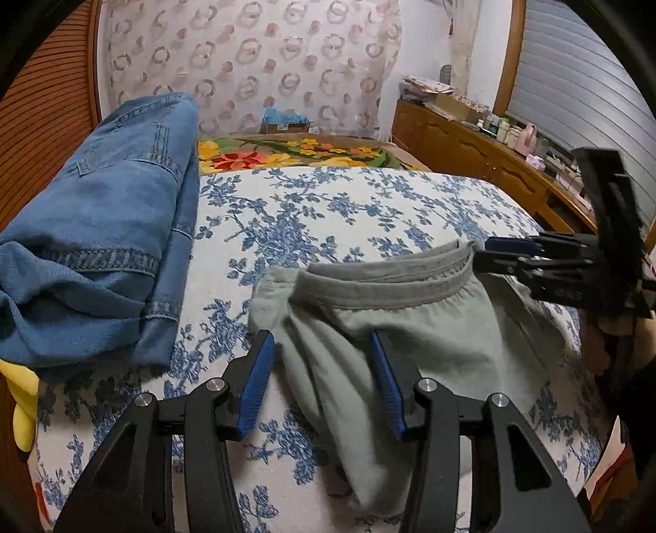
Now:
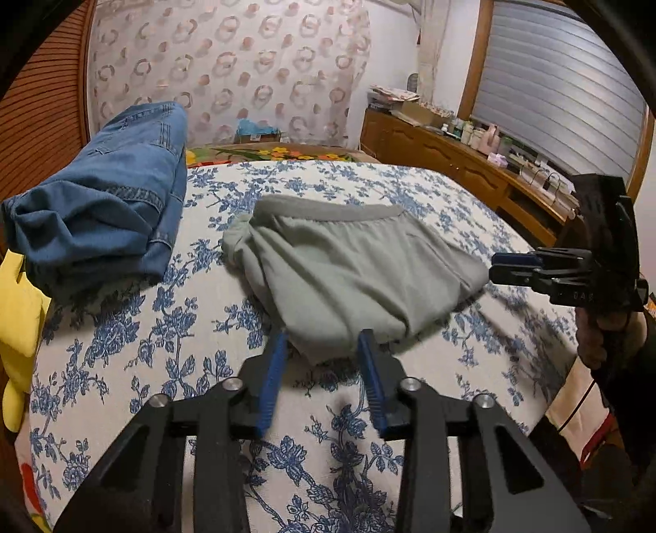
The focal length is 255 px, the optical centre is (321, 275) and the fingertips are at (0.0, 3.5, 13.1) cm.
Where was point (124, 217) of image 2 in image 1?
[96, 301]
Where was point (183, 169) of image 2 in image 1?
[193, 182]
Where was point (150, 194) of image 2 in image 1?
[132, 255]
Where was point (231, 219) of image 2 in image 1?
[259, 264]
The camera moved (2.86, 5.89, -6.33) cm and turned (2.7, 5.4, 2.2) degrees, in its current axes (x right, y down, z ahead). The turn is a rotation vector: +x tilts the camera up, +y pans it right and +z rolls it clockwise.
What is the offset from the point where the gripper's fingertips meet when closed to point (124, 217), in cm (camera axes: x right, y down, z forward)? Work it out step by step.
In image 1: (96, 301)
Lens distortion: too large to triangulate
Estimated depth ≈ 13.1 cm
Right of the camera ≈ -13.3 cm
Down from the camera ≈ -4.0 cm
From the fingertips = (right, down, depth) - fingertips = (-13.3, -4.0, 13.1) - (0.0, 3.5, 13.1) = (-13.3, -7.5, 0.0) cm
Between the fingers? no
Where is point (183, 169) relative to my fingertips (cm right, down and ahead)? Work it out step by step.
In image 1: (193, 182)
Lens distortion: too large to triangulate
Estimated depth ≈ 25.8 cm
Right of the camera ≈ -16.8 cm
Down from the camera ≈ -12.9 cm
From the fingertips = (right, down, depth) - fingertips = (-16.8, -12.9, 25.8) - (0.0, 3.5, 13.1) = (-16.8, -16.4, 12.7) cm
Between the fingers? no
